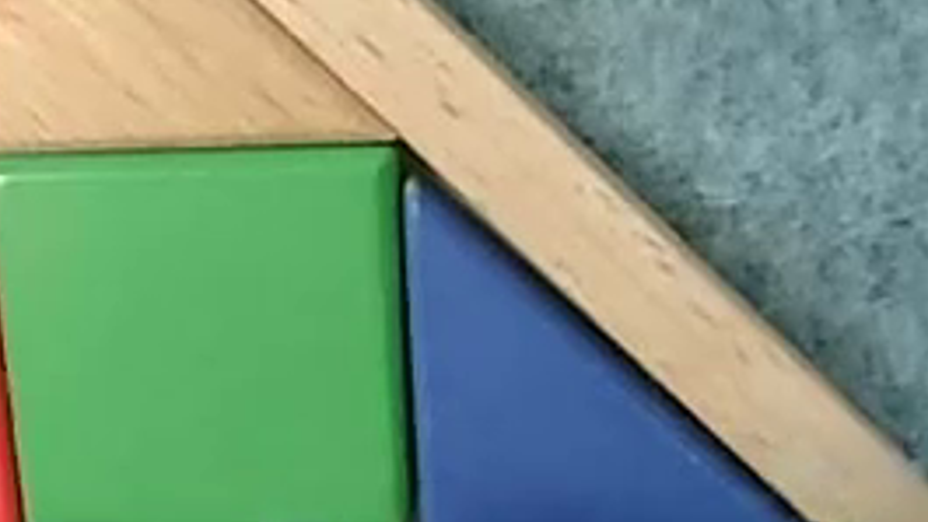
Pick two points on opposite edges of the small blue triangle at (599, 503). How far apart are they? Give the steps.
Real size ≈ 3.2 cm
Endpoints: (418, 514), (768, 493)
Size in the image = √((768 − 418)² + (514 − 493)²) = 351 px
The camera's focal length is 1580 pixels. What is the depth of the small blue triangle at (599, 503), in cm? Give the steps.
Distance from the camera = focal length × real size / size in the image = 1580 × 3.2 / 351 = 14.4 cm
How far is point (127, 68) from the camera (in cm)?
13.7
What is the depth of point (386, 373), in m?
0.139
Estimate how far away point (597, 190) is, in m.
0.131
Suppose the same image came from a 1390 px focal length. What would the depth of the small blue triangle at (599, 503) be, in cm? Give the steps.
Distance from the camera = focal length × real size / size in the image = 1390 × 3.2 / 351 = 12.7 cm
